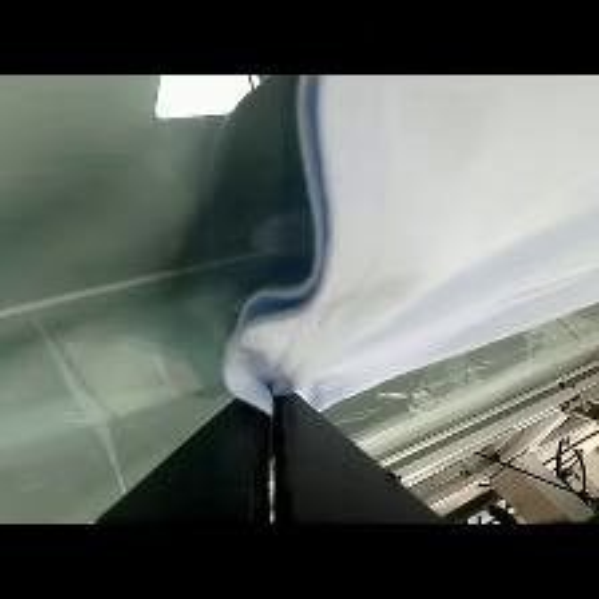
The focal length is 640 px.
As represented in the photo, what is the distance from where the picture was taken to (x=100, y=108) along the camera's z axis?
94 millimetres

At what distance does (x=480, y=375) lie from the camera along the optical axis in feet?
1.026

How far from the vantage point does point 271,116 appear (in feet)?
0.369

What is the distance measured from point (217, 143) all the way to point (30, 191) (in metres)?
0.032

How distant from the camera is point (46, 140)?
0.309 ft

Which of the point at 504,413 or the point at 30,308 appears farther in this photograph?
the point at 504,413

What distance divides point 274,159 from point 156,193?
2.4 cm

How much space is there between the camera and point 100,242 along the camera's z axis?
0.115 m

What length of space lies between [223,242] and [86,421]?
62 mm

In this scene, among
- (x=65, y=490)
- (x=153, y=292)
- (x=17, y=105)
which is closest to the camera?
(x=17, y=105)

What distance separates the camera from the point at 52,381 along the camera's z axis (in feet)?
0.459

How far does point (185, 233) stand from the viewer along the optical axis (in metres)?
0.124

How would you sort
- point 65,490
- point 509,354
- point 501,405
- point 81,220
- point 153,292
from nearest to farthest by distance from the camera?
point 81,220
point 153,292
point 65,490
point 509,354
point 501,405

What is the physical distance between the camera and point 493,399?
367mm

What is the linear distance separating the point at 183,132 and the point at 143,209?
0.66 inches

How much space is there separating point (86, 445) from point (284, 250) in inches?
3.00

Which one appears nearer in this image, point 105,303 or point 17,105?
point 17,105

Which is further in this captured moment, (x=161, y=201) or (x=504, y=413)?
(x=504, y=413)

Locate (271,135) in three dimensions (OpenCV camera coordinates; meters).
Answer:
(-0.001, -0.032, 0.116)

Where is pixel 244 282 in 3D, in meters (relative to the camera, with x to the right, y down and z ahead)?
(-0.008, -0.006, 0.145)

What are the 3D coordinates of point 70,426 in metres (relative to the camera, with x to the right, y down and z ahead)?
(-0.051, 0.029, 0.158)

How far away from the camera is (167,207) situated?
11.6 cm
